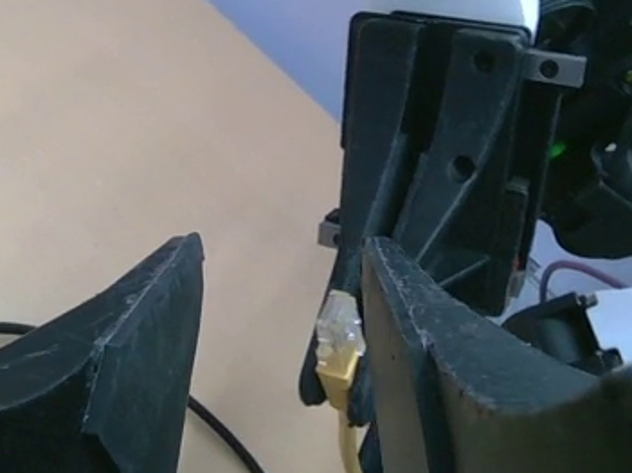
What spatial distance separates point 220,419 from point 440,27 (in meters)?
0.293

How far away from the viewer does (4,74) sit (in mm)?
485

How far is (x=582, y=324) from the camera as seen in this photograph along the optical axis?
1.531ft

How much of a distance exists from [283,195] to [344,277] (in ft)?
1.342

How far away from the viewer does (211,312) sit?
18.92 inches

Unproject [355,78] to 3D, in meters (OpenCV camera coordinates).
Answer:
(0.013, -0.052, 0.227)

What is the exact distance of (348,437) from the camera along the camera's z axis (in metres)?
0.212

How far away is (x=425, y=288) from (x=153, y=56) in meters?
0.554

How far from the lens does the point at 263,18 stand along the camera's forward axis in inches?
29.93

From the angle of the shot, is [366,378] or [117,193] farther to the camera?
[117,193]

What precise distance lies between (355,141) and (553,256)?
63.1 cm

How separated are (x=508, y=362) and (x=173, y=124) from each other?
0.524m

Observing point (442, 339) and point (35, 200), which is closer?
point (442, 339)

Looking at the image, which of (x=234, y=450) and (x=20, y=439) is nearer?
(x=20, y=439)

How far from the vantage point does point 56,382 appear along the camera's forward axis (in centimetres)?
7.5

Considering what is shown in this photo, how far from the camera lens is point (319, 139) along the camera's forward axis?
2.337 ft

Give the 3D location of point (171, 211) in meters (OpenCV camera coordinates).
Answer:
(-0.105, -0.019, 0.513)

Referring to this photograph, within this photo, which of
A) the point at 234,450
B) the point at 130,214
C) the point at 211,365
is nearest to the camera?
the point at 234,450

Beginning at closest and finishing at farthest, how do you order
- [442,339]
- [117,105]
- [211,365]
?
[442,339] < [211,365] < [117,105]

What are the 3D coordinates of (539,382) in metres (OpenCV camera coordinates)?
(0.023, 0.015, 0.074)

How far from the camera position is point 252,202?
1.905 ft

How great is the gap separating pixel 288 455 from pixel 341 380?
0.278 meters

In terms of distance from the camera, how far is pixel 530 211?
0.814 ft
